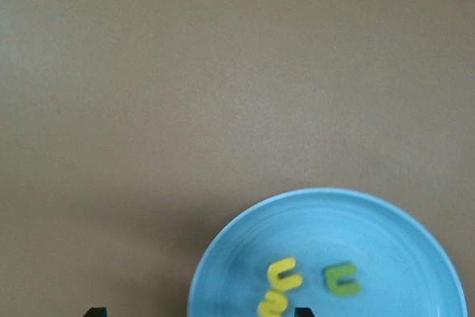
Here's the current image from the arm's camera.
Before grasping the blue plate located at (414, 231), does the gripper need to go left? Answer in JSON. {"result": false}
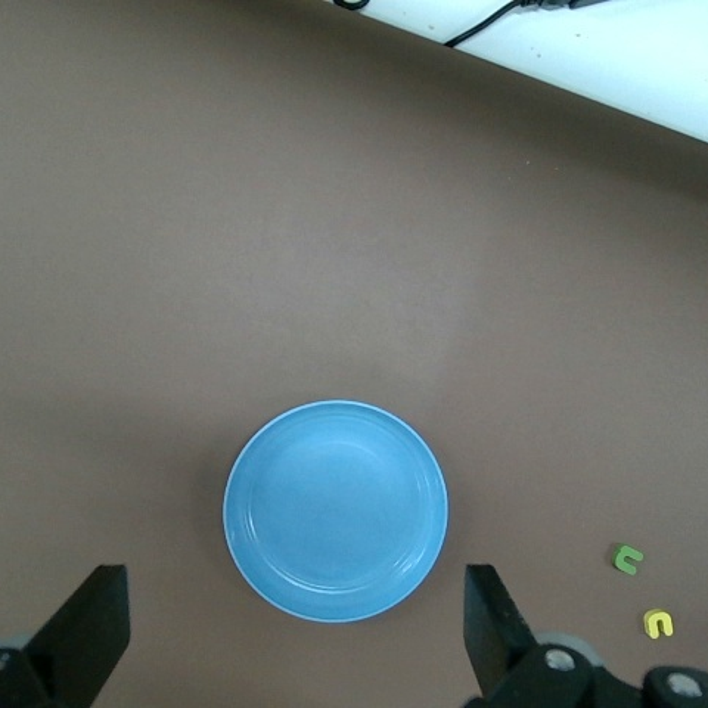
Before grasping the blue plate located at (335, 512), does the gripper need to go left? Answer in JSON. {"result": false}
